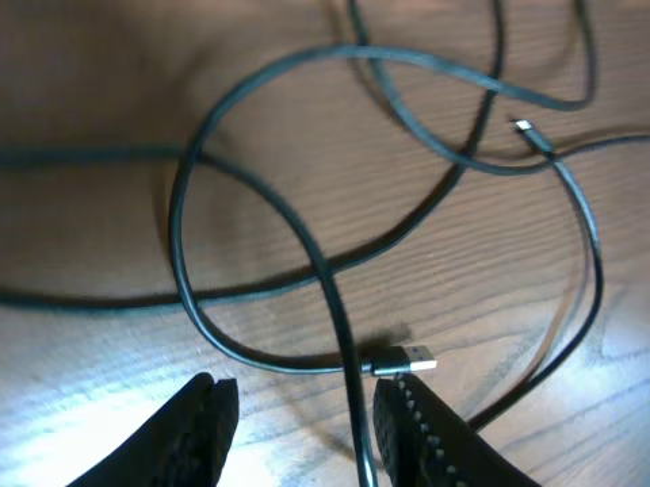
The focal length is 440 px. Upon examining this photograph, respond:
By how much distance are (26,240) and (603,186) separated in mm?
316

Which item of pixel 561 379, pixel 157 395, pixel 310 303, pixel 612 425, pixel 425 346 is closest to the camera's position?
pixel 157 395

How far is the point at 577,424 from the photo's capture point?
280mm

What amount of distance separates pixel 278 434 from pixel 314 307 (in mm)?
56

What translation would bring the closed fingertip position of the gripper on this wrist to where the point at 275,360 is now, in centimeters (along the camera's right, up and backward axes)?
(-1.6, -1.5, -8.9)

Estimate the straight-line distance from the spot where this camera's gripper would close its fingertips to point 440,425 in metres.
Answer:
0.034

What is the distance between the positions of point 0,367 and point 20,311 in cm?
1.9

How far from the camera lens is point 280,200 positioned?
184 millimetres

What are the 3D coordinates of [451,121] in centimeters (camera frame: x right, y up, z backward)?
(6.4, 6.3, -22.7)

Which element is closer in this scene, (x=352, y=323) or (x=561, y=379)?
(x=352, y=323)

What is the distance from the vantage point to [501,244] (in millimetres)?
246

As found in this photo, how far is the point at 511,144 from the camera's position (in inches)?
9.76

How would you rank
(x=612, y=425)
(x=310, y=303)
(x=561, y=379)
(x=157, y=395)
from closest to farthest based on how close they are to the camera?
(x=157, y=395) → (x=310, y=303) → (x=561, y=379) → (x=612, y=425)

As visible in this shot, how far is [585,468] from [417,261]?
0.192m

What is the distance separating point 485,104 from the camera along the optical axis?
0.237 meters

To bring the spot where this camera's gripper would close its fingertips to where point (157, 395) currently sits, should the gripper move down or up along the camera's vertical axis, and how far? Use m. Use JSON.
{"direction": "down", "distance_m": 0.023}

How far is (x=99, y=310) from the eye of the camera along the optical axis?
0.152 meters

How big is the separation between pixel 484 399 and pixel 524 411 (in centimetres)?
3.5

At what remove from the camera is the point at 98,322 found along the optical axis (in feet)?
0.498

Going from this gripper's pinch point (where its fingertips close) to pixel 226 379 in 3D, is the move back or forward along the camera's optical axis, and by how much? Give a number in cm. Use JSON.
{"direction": "forward", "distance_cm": 7.7}

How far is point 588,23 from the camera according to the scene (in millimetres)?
279

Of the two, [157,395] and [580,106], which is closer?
[157,395]

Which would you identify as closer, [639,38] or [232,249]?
[232,249]

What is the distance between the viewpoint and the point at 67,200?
0.481 feet

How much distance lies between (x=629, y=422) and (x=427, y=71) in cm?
27.4

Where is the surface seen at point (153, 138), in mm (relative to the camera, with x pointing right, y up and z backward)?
(-63, 39, -160)

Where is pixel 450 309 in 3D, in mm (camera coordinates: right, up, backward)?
(64, -34, -229)
